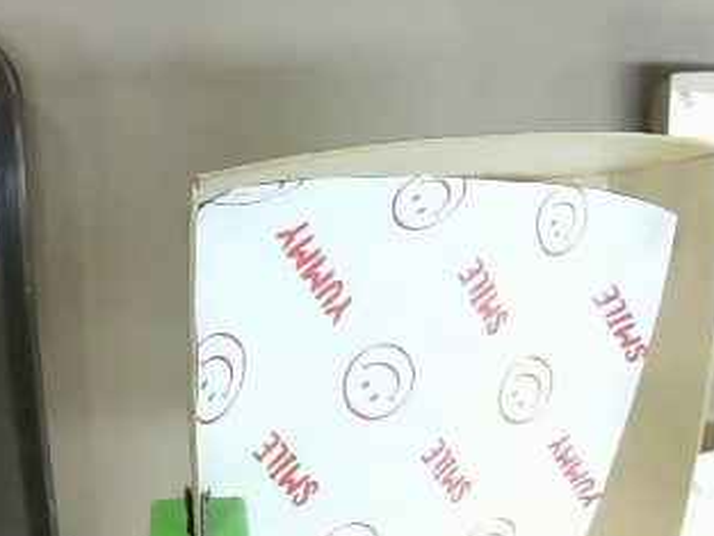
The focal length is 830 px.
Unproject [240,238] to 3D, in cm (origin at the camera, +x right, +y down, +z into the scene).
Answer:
(-2.1, -0.5, 14.7)

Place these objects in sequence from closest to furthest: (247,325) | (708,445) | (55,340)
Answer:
(247,325) → (55,340) → (708,445)

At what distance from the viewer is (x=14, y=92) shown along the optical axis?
297 mm

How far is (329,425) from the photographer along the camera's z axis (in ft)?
0.520

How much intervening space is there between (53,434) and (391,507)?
0.786 ft

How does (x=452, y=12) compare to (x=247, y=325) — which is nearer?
(x=247, y=325)

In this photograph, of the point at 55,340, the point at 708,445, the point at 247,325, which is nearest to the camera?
the point at 247,325

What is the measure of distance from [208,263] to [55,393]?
9.49 inches

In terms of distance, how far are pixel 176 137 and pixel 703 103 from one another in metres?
0.264

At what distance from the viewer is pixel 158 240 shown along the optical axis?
35.0 centimetres

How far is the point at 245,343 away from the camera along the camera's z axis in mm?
149

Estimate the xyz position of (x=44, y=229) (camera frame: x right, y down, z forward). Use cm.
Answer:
(-13.4, -1.7, 33.8)

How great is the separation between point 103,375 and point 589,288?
0.245 meters

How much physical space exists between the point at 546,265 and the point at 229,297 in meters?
0.070

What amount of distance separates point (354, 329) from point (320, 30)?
22.5cm

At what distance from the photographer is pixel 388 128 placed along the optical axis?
14.37 inches

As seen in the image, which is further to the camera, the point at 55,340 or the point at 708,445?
the point at 708,445

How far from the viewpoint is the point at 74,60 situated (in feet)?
1.074

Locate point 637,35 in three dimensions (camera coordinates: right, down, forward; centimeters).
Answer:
(14.2, -11.4, 38.5)

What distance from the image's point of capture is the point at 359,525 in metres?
0.166

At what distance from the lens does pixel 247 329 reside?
14.9cm

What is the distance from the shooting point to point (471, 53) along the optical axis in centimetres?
36.8
